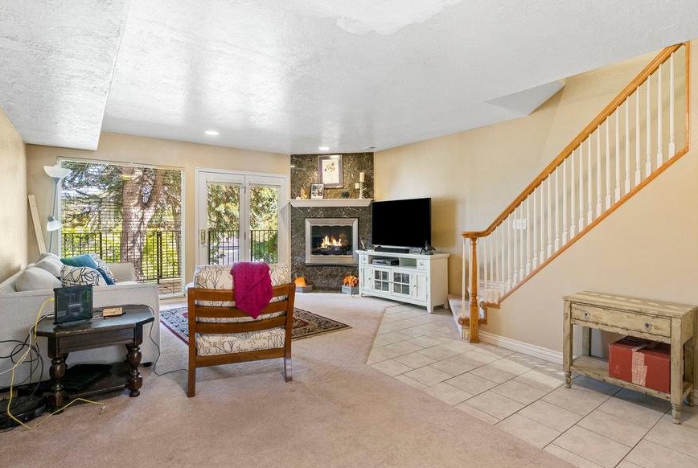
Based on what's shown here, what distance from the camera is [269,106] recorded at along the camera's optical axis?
13.8ft

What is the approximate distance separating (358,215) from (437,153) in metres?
1.86

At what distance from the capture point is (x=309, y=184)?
23.7ft

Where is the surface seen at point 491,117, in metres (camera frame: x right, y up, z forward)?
(1.81, 1.48, 4.62)

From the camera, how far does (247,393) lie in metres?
2.89

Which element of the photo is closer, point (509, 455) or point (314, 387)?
point (509, 455)

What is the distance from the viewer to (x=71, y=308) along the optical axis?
2.75 metres

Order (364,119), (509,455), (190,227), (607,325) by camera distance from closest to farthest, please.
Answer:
(509,455) < (607,325) < (364,119) < (190,227)

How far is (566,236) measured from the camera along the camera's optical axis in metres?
3.27

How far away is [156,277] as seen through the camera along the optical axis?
24.0ft

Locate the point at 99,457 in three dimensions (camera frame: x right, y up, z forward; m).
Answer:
(-1.32, -1.19, 2.13)

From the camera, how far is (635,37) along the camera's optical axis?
247 cm

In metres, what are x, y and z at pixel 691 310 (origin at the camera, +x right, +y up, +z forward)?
(2.29, -0.51, 2.39)

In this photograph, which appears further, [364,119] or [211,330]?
[364,119]

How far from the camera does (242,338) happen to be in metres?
3.02

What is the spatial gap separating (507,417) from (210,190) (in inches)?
219

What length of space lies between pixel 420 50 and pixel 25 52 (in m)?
2.45

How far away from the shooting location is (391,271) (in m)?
5.94

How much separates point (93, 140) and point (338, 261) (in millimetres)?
3996

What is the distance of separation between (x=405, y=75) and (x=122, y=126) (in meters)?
3.95

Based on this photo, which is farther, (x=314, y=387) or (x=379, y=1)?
(x=314, y=387)

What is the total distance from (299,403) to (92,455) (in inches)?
46.0

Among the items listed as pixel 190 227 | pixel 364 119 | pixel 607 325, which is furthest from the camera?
pixel 190 227
